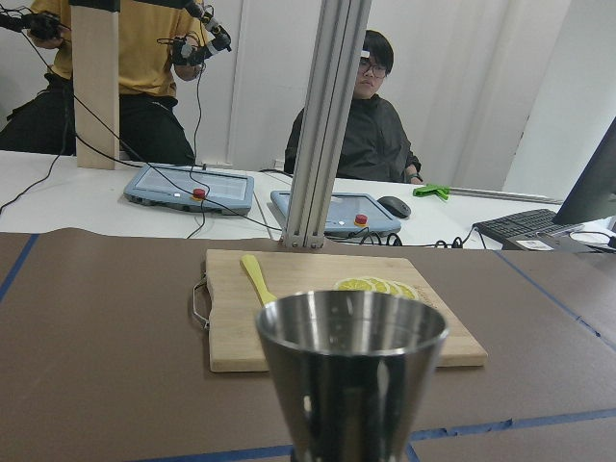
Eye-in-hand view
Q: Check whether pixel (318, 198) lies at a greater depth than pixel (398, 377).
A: Yes
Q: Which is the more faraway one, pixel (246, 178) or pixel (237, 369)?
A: Pixel (246, 178)
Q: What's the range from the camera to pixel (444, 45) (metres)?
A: 2.694 m
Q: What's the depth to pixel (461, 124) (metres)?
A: 2.657 m
